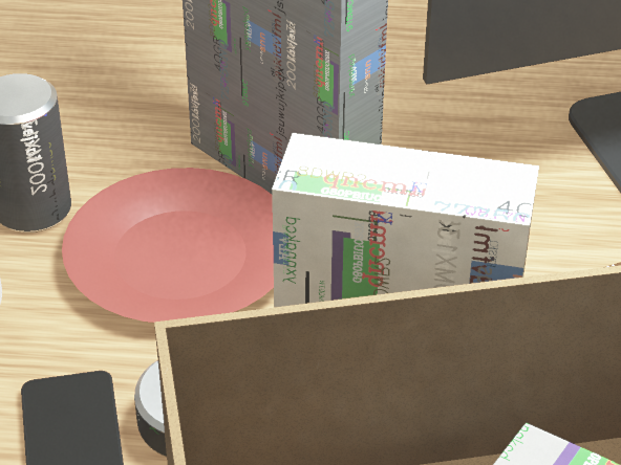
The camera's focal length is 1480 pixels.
**need distance the can at pixel <23, 152> to the plate at pixel <173, 245>
I need it in inches. Just the number.**
5.7

**Quick one: depth of the spot at pixel <484, 93>, in inches? Just the number.**
54.6

**The spot at pixel <376, 411> is it farther from camera than the plate at pixel <173, 245>? Write 1 for yes and 0 for no.**
0

**How much extra depth does the spot at pixel <583, 120> have over the spot at pixel <132, 378>, in inches? Just the number.**
8.9

**Is the can at pixel <23, 152> at less than 60 in from the camera? Write 1 for yes and 0 for no.**
1

**In terms of distance to the camera, which is greater: the spot at pixel <441, 334> or the spot at pixel <537, 67>?**
spot at pixel <537, 67>

**Work out how far the spot at pixel <47, 421> is from the camera's viewpoint. I need it in inches. Just the number.**
42.1

**how far apart the spot at pixel <441, 334> and the spot at pixel <132, 378>
I need it in inches. Just the number.**
10.6

